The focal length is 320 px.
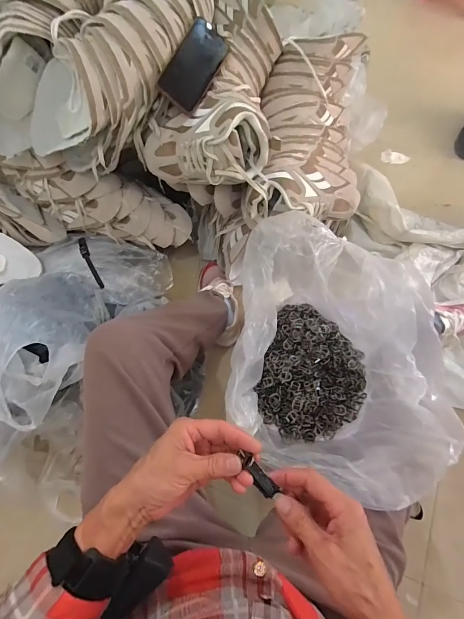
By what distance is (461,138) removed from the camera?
1.110 m

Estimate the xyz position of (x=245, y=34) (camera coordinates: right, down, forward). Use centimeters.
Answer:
(2.5, -52.7, 61.5)

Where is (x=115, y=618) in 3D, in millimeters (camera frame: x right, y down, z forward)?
(-110, 292, 304)

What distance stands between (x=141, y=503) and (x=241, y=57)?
29.81 inches

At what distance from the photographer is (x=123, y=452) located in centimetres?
40.4

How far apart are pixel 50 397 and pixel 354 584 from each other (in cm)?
53.8

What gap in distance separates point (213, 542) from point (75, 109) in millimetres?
760

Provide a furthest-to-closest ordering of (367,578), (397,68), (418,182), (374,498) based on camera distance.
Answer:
(397,68) > (418,182) > (374,498) > (367,578)

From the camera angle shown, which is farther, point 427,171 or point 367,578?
point 427,171

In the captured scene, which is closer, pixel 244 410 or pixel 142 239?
pixel 244 410

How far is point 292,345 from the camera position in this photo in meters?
0.603

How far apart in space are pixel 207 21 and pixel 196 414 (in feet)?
2.631

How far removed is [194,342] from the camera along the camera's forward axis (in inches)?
23.97

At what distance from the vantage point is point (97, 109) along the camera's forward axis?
0.548 metres

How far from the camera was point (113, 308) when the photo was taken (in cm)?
72.4

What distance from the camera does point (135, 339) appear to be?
1.589ft

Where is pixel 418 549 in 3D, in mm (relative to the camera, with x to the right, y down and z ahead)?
(414, 531, 712)

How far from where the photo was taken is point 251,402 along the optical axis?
0.479 m

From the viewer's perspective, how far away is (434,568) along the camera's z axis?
2.331 ft

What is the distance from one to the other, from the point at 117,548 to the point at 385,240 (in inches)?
35.10

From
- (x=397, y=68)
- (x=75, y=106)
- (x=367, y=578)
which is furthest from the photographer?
(x=397, y=68)

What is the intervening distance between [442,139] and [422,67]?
1.018ft
